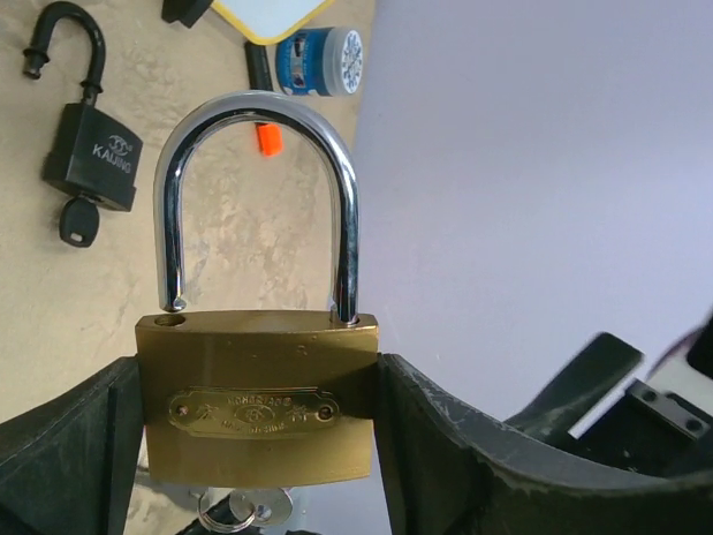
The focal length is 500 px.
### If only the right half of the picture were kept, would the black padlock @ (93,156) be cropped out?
Yes

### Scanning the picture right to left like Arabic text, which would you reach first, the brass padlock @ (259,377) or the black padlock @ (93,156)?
The brass padlock

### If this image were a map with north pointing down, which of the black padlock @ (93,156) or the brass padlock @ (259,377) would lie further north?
The brass padlock

